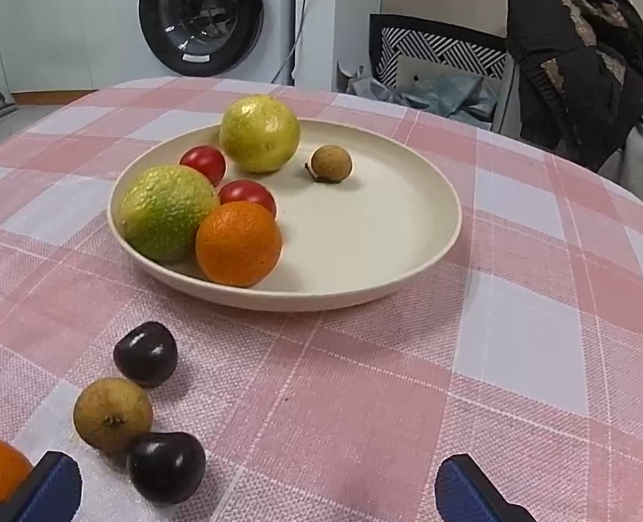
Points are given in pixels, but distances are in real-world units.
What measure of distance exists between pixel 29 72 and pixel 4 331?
91.68 inches

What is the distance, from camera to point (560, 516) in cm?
12.5

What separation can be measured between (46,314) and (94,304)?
0.087 feet

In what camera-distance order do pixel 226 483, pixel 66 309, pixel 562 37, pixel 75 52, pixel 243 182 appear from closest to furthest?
pixel 226 483 → pixel 66 309 → pixel 243 182 → pixel 562 37 → pixel 75 52

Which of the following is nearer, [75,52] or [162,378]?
[162,378]

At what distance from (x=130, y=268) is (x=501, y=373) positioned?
0.191 m

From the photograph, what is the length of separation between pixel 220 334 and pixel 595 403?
180 millimetres

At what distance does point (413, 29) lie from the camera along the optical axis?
1571 millimetres

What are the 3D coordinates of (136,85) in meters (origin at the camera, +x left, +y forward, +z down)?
(0.228, 0.496, -0.241)

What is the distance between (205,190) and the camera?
0.198 meters

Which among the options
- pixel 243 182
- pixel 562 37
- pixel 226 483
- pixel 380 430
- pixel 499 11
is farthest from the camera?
pixel 499 11

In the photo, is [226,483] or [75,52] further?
[75,52]

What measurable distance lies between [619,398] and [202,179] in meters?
0.232

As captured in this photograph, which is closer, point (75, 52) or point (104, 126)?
point (104, 126)

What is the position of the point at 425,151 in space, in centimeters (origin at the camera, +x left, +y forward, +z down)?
(-9.0, 35.7, -9.6)

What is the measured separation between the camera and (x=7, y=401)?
0.142 metres

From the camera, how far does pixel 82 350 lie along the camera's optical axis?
168 mm

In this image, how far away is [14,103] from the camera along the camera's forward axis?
1.888m

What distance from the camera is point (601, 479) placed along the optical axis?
0.448 feet

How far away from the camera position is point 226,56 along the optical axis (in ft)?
4.182

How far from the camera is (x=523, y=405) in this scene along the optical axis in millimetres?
165

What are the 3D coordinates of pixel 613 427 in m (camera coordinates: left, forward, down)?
(-0.140, 0.157, 0.068)

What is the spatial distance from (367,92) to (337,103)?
101.4 cm
